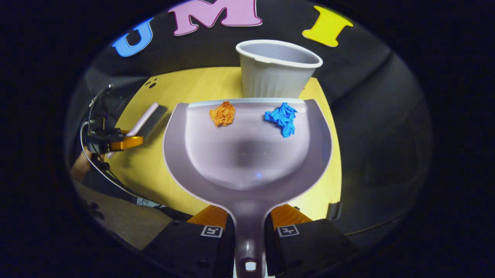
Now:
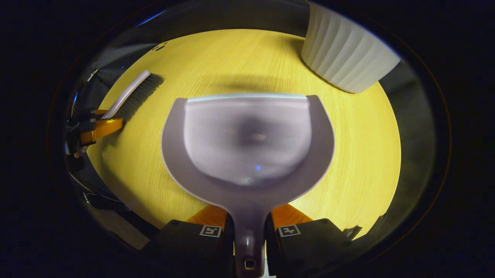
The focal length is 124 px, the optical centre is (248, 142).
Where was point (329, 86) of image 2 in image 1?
hidden
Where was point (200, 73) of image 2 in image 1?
hidden
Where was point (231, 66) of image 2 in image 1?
hidden
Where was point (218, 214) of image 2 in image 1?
on the gripper
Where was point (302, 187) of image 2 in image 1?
on the gripper
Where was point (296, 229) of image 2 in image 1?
on the gripper
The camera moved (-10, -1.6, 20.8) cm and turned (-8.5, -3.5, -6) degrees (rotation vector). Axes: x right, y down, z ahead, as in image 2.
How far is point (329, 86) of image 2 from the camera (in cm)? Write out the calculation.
Same point in image 1: hidden, so can't triangulate
Estimated depth ≈ 21.2 cm
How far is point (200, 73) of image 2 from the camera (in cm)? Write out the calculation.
Same point in image 1: hidden, so can't triangulate
Estimated depth ≈ 22.2 cm
